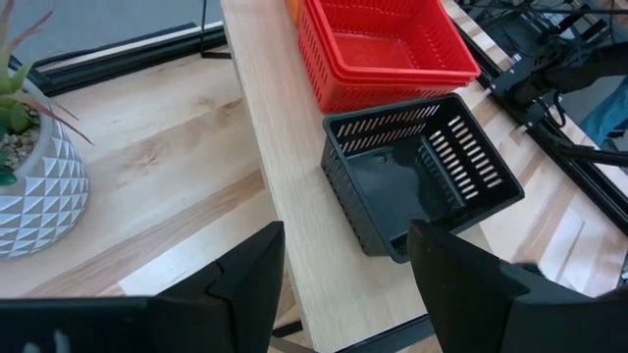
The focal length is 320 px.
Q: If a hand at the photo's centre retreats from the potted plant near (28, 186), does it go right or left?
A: right
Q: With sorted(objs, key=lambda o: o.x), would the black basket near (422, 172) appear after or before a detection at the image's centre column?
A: after
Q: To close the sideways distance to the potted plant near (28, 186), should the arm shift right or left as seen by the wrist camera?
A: left
